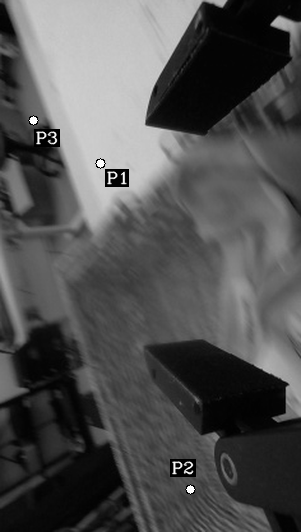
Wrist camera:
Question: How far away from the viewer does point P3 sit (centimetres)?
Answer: 235.3

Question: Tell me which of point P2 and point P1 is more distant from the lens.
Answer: point P1

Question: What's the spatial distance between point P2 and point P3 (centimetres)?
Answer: 273.9

